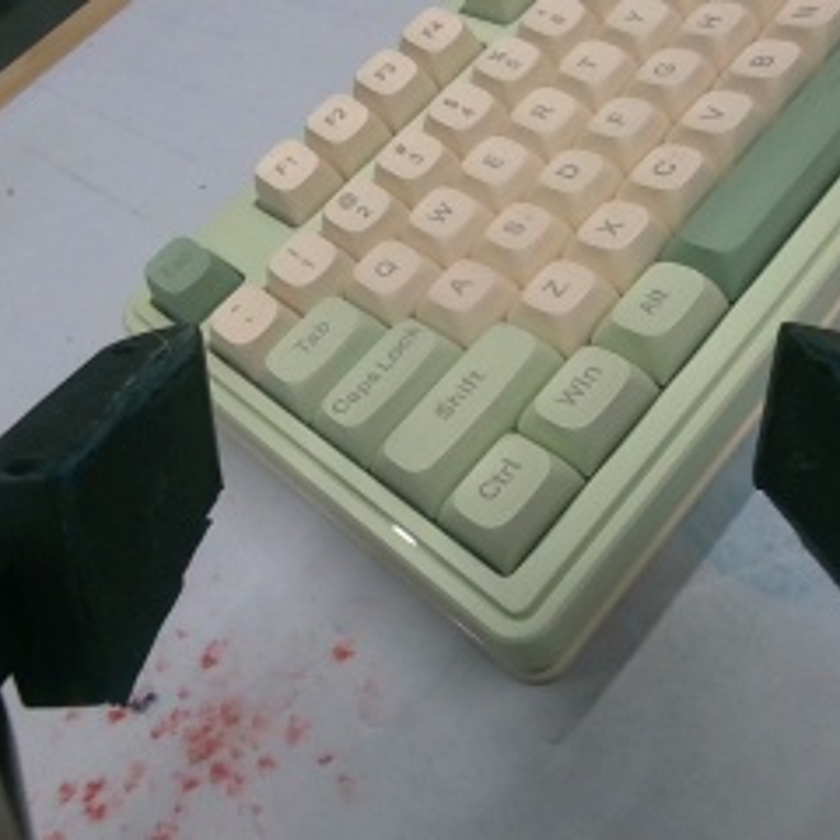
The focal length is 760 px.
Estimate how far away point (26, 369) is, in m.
0.246
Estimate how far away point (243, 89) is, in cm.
29.9
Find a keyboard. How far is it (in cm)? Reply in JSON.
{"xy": [593, 183], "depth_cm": 16.7}
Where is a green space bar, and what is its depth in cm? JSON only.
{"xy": [740, 225], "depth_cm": 15.0}
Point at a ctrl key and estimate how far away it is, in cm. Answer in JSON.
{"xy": [516, 491], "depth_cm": 13.4}
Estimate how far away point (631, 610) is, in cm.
14.5
